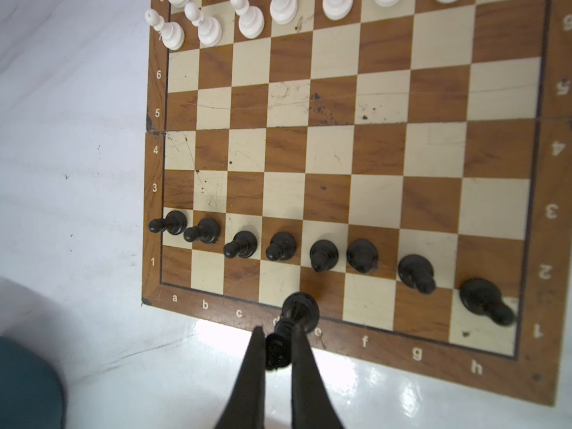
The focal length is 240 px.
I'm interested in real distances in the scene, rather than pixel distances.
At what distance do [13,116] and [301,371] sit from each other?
0.365 meters

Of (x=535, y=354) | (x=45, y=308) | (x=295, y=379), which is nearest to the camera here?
(x=295, y=379)

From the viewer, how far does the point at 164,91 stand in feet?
0.536

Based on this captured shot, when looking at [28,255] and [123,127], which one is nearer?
[123,127]

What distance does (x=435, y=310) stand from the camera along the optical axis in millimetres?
126

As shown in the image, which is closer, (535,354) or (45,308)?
(535,354)

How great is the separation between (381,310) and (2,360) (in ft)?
1.126

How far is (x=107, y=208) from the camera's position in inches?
8.12

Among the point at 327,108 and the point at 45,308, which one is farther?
the point at 45,308

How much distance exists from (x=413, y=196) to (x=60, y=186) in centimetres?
30.0

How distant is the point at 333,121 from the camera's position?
0.133 m

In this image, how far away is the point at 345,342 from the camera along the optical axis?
5.50 inches

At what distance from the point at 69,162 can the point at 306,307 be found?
251mm

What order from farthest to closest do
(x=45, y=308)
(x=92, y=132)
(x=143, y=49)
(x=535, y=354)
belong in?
(x=45, y=308) > (x=92, y=132) > (x=143, y=49) > (x=535, y=354)

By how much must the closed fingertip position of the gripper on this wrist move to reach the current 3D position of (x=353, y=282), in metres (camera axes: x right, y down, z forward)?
(0.042, -0.011, 0.039)

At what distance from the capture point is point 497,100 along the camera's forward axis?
112 mm

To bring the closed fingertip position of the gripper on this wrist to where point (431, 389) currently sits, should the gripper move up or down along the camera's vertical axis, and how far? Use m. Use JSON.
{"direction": "down", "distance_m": 0.046}

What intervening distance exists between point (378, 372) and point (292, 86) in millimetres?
168

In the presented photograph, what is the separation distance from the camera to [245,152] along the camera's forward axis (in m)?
0.149

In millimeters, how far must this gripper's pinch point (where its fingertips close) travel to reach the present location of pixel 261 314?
59

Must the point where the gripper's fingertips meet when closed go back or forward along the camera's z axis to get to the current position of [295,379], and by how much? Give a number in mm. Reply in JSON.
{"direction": "back", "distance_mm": 26}

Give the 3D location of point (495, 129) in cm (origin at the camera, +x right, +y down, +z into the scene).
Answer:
(9.6, -3.7, 11.3)

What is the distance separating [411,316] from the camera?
12.9 centimetres

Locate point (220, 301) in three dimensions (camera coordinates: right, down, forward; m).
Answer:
(-0.044, 0.054, 0.161)

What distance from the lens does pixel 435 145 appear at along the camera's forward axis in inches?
4.74

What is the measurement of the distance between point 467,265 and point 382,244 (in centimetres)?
3.8

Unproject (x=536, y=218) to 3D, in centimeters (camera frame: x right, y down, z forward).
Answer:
(11.1, 0.1, 11.2)
